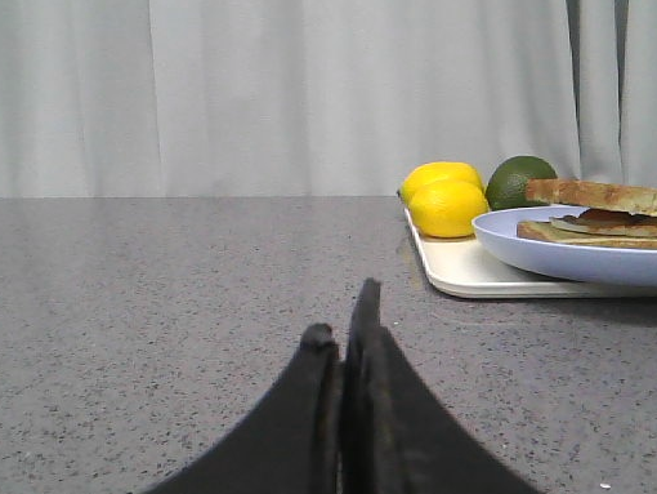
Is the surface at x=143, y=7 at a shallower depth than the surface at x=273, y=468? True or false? False.
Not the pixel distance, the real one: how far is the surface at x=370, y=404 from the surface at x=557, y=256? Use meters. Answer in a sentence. The vector from the surface at x=370, y=404 to the surface at x=557, y=256 has a length of 0.354 meters.
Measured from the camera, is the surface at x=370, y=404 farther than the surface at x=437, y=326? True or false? False.
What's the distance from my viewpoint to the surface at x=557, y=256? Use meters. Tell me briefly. The scene depth at the surface at x=557, y=256 is 0.415 meters.
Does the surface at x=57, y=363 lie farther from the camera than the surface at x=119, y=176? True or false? False.
